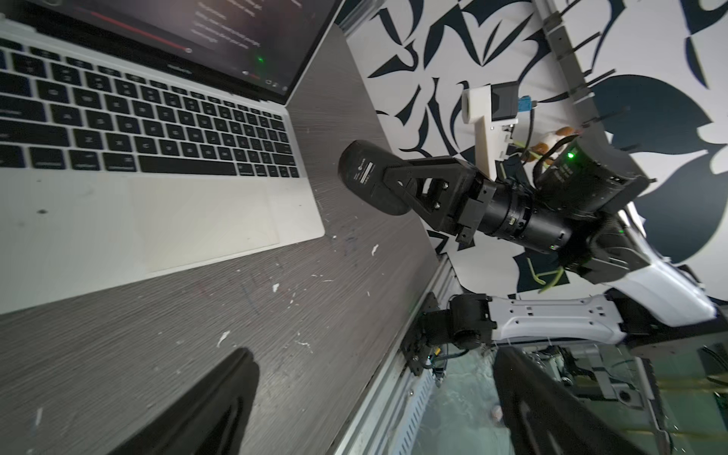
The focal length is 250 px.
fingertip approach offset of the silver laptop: 7 inches
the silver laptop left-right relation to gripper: left
